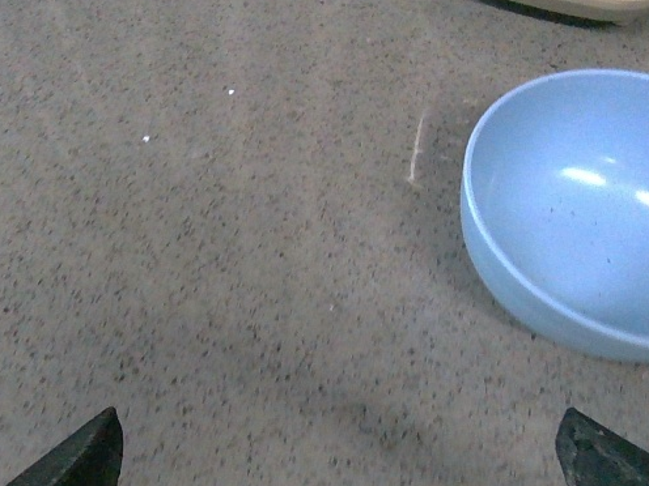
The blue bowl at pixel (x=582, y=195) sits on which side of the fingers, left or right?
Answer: right
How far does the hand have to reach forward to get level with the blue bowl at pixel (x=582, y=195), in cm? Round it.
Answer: 18 cm
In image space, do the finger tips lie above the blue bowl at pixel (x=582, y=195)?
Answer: no
